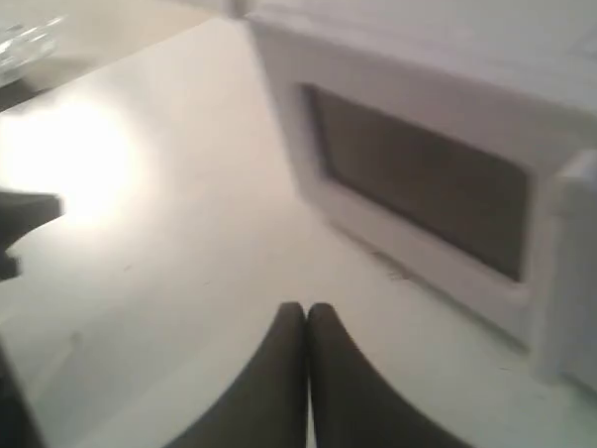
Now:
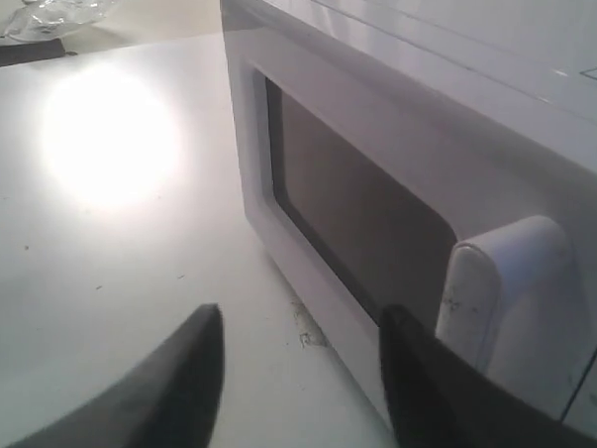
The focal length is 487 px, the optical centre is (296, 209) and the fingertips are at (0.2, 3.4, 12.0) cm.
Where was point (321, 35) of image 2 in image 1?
[371, 53]
